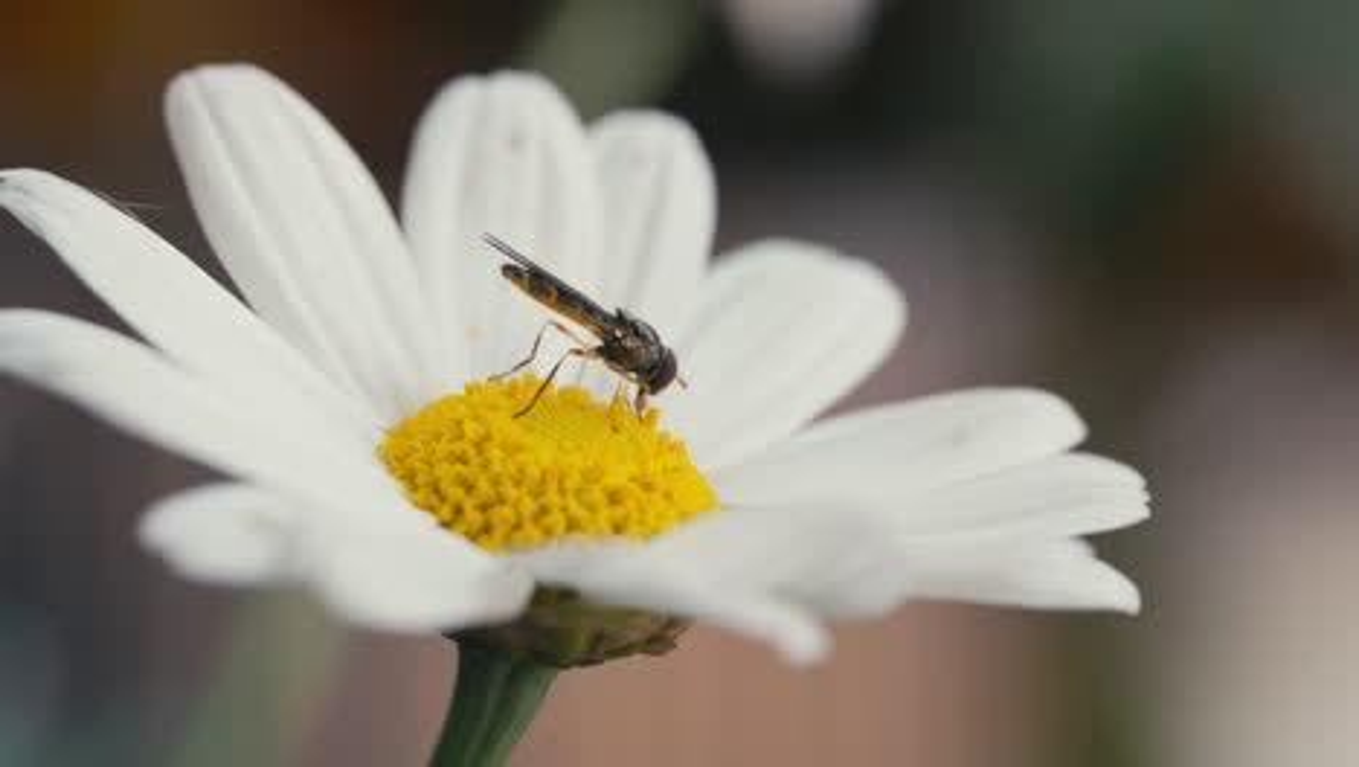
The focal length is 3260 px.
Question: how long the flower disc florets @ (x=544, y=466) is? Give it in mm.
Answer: 12 mm.

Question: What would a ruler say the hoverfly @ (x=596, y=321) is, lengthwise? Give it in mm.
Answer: 10 mm.

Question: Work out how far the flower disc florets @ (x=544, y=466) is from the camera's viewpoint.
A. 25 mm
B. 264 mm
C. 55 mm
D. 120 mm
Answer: D.

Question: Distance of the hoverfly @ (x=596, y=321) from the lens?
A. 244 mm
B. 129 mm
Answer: B.

